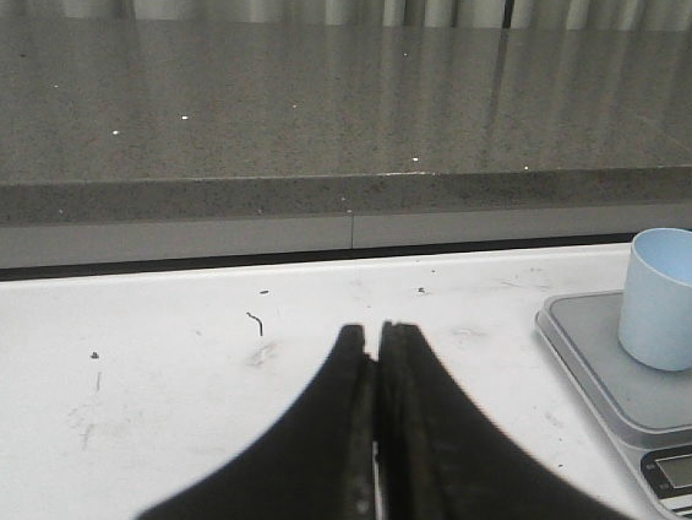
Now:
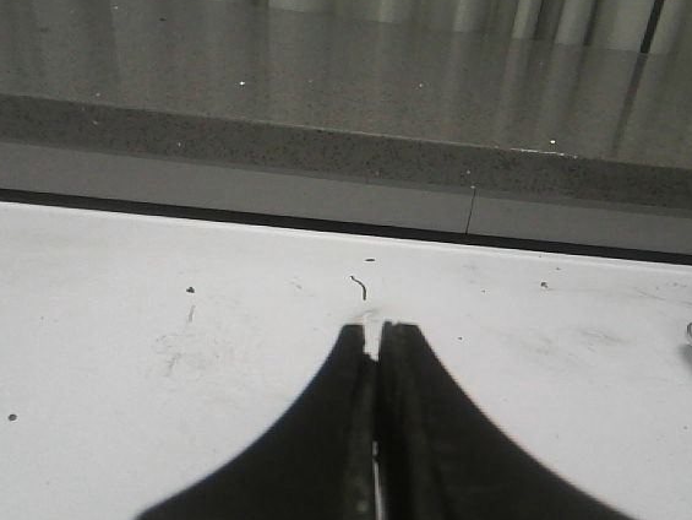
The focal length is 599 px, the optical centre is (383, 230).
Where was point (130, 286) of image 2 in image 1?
[35, 362]
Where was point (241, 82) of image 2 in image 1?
[115, 131]
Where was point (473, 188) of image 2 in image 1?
[349, 211]
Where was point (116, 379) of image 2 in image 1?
[37, 462]
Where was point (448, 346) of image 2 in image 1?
hidden
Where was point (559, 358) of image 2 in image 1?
hidden
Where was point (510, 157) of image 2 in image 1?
[377, 181]
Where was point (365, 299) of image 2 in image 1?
[262, 335]
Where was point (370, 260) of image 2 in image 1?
[264, 292]
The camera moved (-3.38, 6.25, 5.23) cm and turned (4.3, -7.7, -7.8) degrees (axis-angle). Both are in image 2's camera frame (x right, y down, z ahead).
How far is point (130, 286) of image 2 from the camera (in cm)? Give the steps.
Same point in image 1: (35, 362)
Lens distortion: small
Without the rotation = (35, 362) rotated by (-4.3, 7.7, 7.8) degrees = (114, 358)
Disparity in y = 358 - 286 = 72 px
Pixels from centre = 358 - 230 = 128 px
Depth = (focal length · move down - pixels from centre · move ahead) / disparity = (599 · 6.25 - 128 · 5.23) / 72 = (3743.75 - 669.44) / 72 = 3074.31 / 72 = 42.7 cm
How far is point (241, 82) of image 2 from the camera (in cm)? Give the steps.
Same point in image 1: (115, 131)
Lens distortion: small
Without the rotation = (115, 131) rotated by (-4.3, 7.7, 7.8) degrees = (221, 152)
Disparity in y = 152 - 82 = 70 px
Pixels from centre = 152 - 230 = -78 px
Depth = (focal length · move down - pixels from centre · move ahead) / disparity = (599 · 6.25 - (-78) · 5.23) / 70 = (3743.75 - (-407.94)) / 70 = 4151.69 / 70 = 59.3 cm
